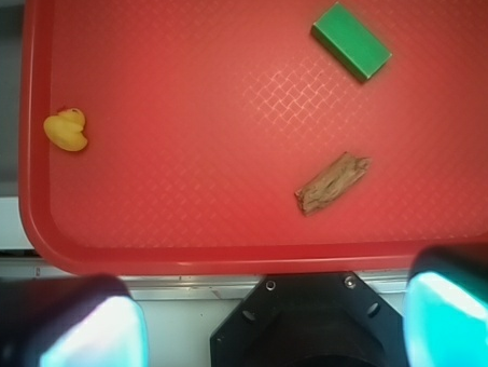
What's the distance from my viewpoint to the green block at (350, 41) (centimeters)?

Somewhere near 26.2 centimeters.

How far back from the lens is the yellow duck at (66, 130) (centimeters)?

25.7 centimeters, roughly.

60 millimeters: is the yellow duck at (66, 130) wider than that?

no

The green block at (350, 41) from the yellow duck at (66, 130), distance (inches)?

approx 8.7 inches

